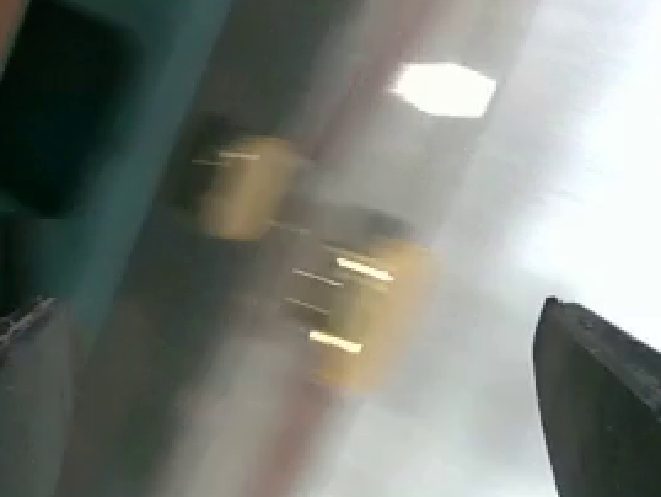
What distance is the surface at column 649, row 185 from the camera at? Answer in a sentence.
From the lens, the surface at column 649, row 185 is about 0.317 m away.

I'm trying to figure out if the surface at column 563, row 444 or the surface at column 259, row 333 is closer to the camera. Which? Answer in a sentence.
Of the surface at column 563, row 444 and the surface at column 259, row 333, the camera is closer to the surface at column 563, row 444.

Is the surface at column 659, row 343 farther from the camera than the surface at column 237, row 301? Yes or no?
No.

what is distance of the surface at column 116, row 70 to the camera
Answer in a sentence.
Measured from the camera, the surface at column 116, row 70 is 0.301 m away.

